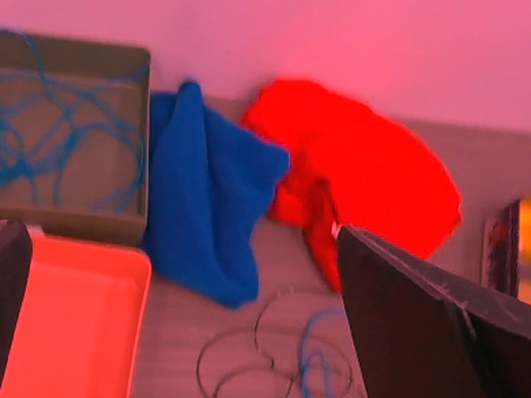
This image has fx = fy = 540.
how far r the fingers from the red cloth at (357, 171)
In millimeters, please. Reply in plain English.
It's 386 millimetres.
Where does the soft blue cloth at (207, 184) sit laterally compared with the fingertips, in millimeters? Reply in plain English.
My estimate is 16 millimetres right.
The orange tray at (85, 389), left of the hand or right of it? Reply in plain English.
Hmm, left.
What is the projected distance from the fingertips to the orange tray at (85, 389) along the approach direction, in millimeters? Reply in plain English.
Still 54 millimetres.
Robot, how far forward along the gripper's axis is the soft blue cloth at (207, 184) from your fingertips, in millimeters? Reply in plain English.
210 millimetres more.
